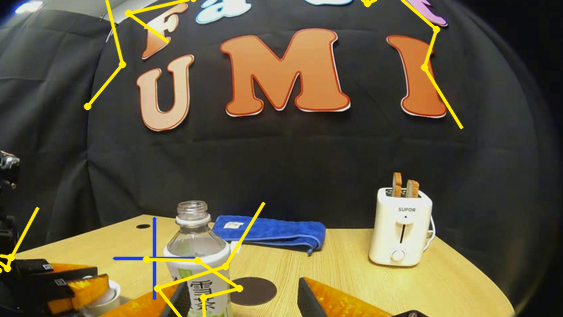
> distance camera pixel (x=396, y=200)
~36.8 cm
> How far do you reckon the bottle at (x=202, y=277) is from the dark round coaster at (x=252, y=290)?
~22.7 cm
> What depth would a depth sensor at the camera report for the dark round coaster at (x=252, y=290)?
~30.4 cm
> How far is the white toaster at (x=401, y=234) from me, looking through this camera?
~34.9 cm
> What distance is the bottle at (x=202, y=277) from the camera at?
~13.6 cm
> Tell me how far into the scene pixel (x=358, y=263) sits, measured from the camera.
~39.1 cm
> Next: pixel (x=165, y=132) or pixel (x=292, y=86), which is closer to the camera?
Pixel (x=292, y=86)
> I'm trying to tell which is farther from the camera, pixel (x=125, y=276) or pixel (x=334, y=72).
Pixel (x=334, y=72)
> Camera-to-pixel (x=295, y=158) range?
~57.1 cm
